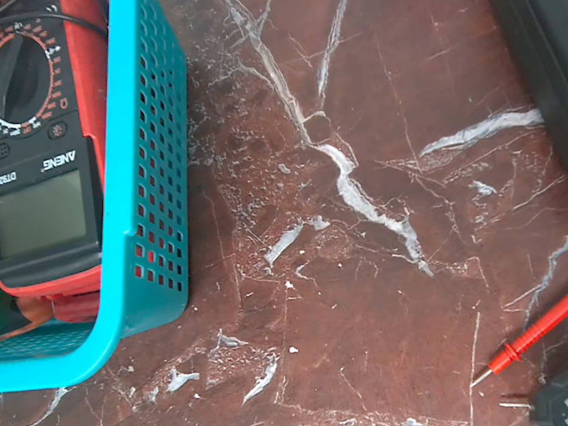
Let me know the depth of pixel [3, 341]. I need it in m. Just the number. 0.333
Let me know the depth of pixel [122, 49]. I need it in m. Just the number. 0.248
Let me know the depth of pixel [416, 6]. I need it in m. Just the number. 0.308
